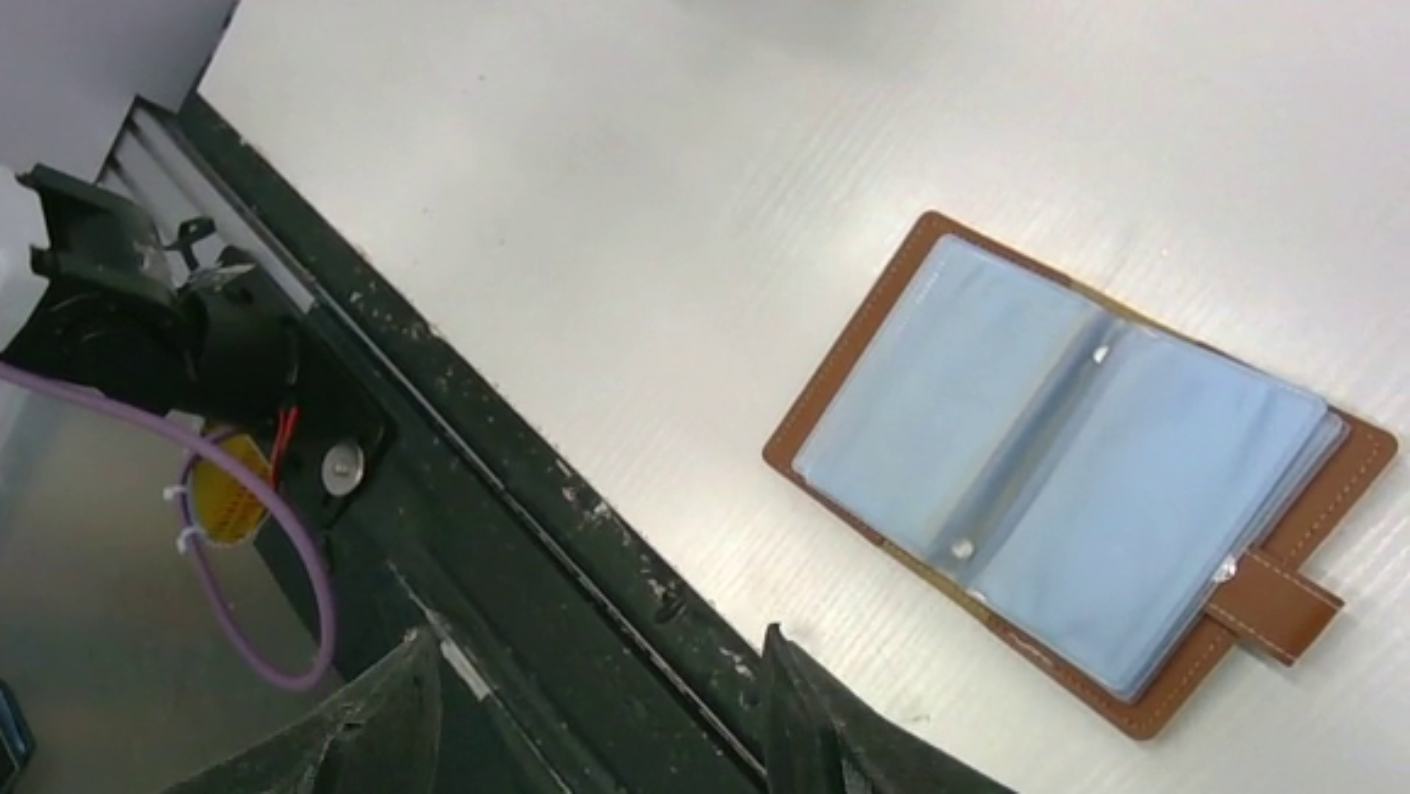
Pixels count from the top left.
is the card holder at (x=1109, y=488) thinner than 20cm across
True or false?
true

